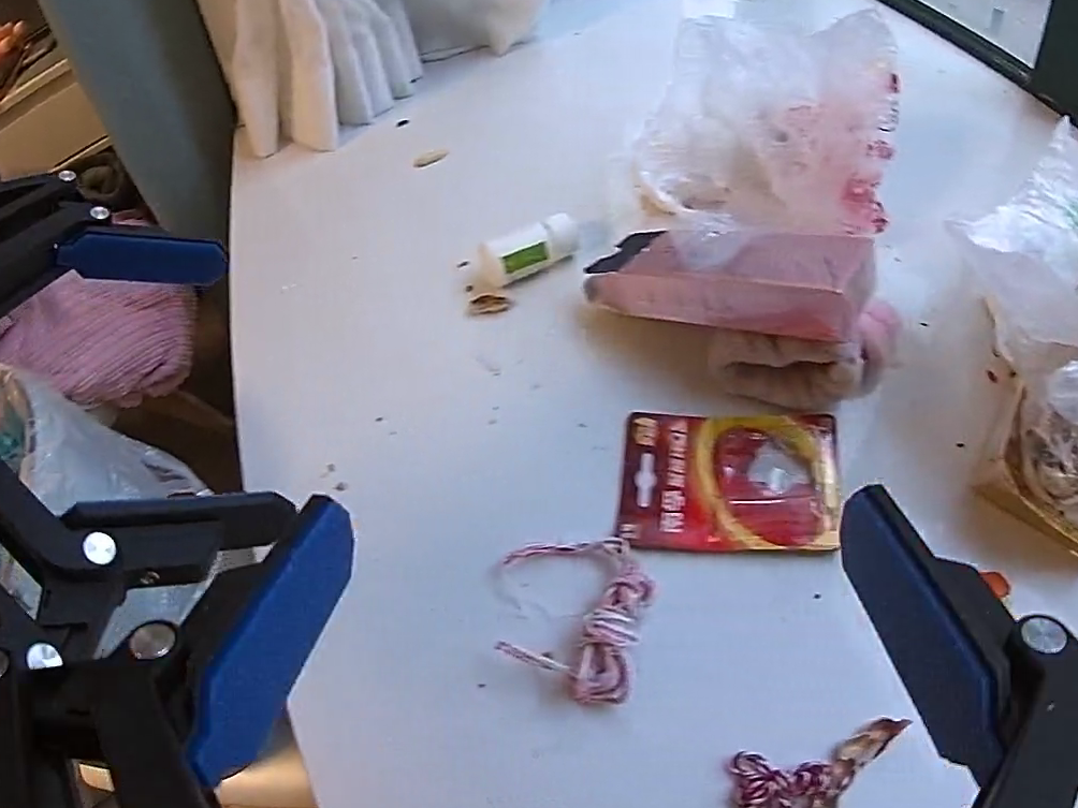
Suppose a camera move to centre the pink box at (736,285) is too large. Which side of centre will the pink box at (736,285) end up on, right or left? Left
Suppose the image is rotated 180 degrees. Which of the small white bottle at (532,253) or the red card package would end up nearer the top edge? The red card package
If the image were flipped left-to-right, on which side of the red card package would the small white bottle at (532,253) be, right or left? Right
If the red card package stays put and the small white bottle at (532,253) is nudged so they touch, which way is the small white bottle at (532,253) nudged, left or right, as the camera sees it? Right
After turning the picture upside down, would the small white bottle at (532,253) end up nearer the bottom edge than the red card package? Yes
